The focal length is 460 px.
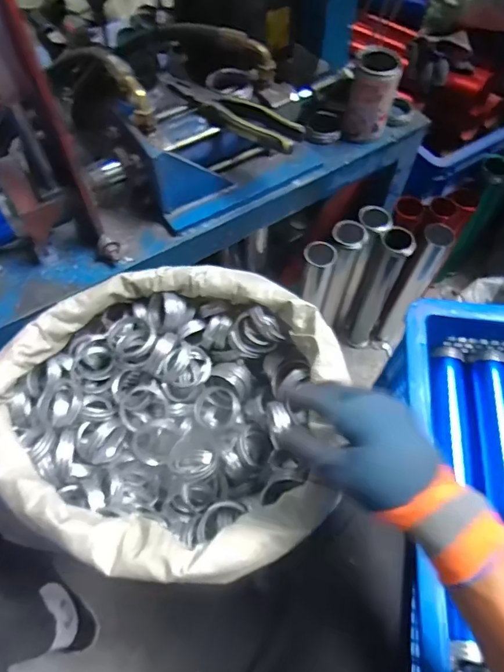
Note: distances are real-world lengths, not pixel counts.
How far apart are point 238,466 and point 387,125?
21.84 inches

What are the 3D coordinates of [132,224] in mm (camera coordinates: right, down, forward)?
(-159, -149, 616)

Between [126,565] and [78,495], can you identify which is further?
[78,495]

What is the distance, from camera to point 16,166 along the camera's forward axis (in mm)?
519

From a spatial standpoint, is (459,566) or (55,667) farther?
(55,667)

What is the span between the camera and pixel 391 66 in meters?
0.62

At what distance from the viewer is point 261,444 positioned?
56.9cm

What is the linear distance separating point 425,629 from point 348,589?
0.238ft

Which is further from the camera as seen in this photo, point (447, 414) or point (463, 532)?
point (447, 414)

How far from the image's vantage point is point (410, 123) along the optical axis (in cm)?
72.0

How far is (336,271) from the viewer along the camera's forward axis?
0.86 meters

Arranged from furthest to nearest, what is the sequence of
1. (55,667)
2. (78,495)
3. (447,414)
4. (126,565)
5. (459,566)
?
(55,667) > (447,414) > (78,495) > (126,565) > (459,566)

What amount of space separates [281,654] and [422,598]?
0.479 ft

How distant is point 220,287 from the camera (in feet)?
1.85

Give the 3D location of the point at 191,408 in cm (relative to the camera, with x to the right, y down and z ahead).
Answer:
(-7.7, 9.3, 59.2)

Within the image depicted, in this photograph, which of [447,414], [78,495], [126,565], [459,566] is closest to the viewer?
[459,566]

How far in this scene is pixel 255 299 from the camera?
1.780 ft

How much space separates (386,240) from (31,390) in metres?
0.60

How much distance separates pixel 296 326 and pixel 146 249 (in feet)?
0.72

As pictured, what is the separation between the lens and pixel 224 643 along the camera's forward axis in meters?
0.81

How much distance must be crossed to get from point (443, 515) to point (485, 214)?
0.82 m

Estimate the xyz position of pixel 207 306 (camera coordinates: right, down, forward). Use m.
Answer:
(-0.058, -0.038, 0.600)

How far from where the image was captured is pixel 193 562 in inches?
16.14
